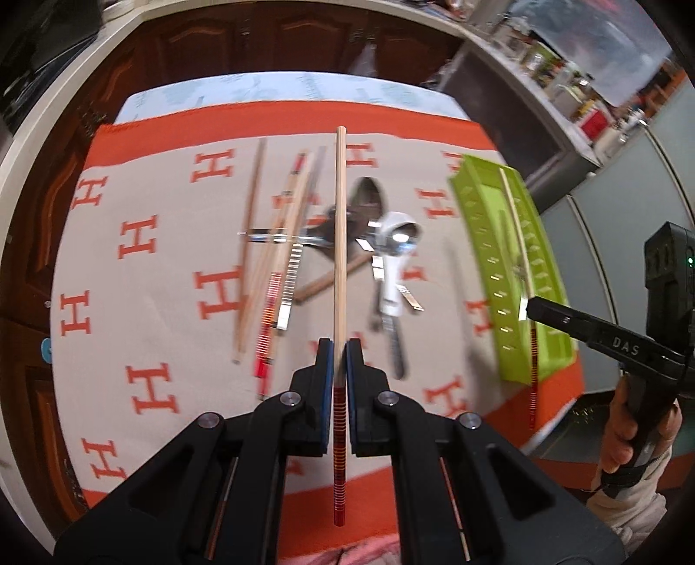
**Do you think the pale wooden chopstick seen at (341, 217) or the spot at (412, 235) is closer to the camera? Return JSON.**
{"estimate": "pale wooden chopstick seen at (341, 217)"}

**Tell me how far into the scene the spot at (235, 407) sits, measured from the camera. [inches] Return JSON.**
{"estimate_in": 7.6}

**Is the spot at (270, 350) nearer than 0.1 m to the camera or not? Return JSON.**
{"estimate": false}

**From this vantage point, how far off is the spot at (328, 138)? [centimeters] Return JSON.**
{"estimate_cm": 32.3}

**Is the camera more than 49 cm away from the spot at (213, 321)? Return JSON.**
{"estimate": false}

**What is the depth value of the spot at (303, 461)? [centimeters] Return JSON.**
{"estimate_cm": 18.8}

